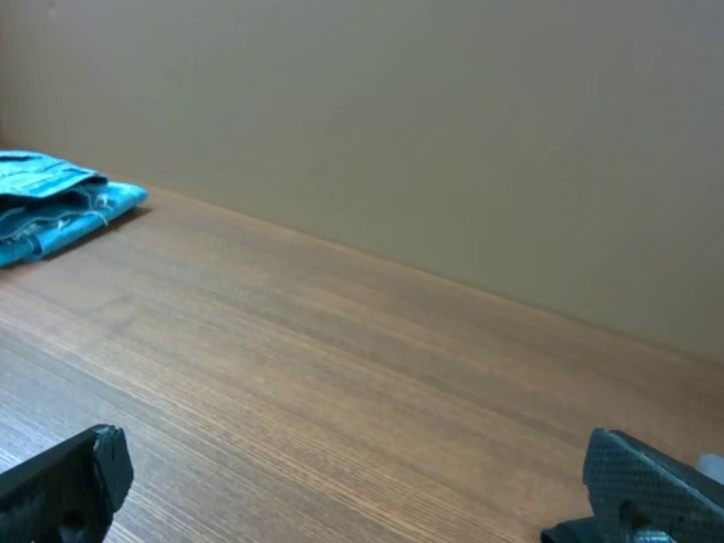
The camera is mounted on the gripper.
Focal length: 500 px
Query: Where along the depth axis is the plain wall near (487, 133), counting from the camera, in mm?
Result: 563 mm
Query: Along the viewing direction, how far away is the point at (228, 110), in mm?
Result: 696 mm
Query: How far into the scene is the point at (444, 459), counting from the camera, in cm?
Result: 35.7 cm
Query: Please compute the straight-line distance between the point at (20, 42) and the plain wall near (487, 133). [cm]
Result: 79.8 cm
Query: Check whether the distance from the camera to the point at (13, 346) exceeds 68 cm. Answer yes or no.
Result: no
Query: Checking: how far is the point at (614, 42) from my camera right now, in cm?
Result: 48.3 cm
